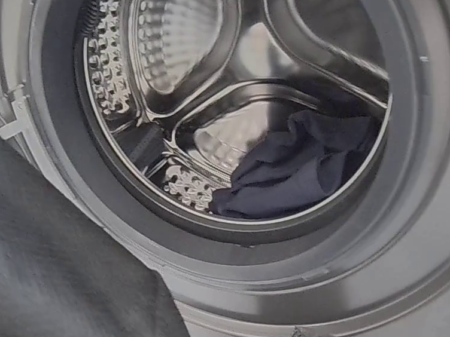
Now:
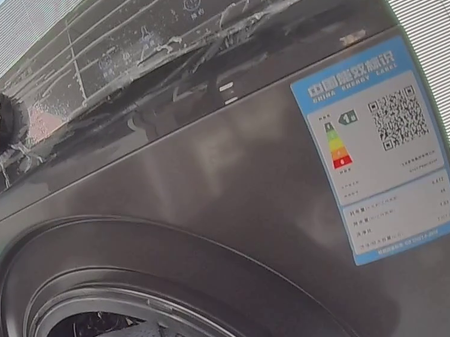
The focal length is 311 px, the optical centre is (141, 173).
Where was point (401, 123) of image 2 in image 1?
out of view
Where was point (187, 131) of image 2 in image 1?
out of view
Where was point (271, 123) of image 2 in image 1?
out of view
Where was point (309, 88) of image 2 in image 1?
out of view
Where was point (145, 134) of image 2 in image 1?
out of view
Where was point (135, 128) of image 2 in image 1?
out of view
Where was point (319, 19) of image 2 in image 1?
out of view
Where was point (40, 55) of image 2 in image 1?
out of view
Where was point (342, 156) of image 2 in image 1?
out of view
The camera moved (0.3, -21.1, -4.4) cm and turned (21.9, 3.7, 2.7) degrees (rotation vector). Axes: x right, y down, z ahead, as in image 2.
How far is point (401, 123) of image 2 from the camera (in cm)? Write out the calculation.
In image 1: out of view, so can't triangulate
Depth by eye ≈ 12.9 cm
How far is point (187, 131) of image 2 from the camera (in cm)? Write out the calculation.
In image 1: out of view, so can't triangulate
Depth by eye ≈ 18.5 cm
